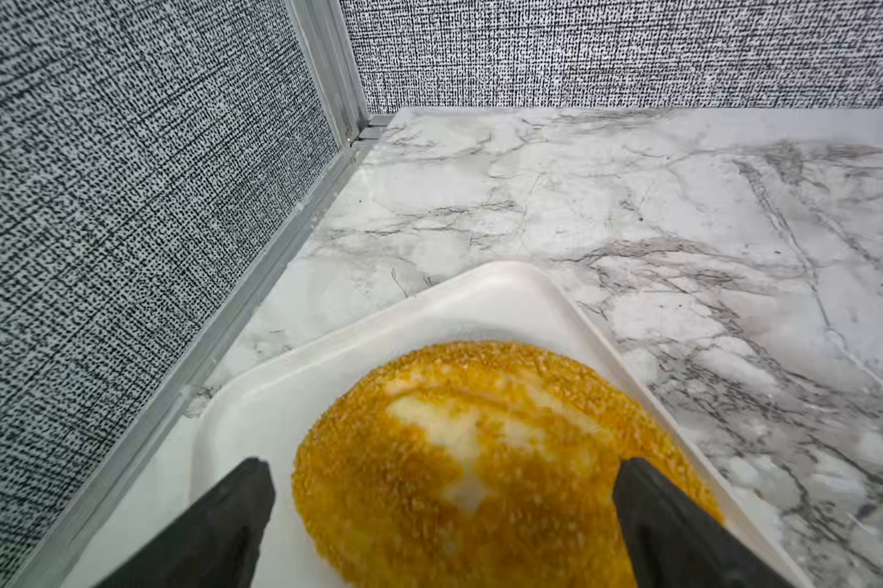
Would a 0.06 m advance of the TCP along its approach vector fall short of the white tray at x=502, y=303?
a) Yes
b) No

a

My fingers vs the white tray at x=502, y=303: how far apart, left to right?
a) left by 0.042 m
b) right by 0.042 m

b

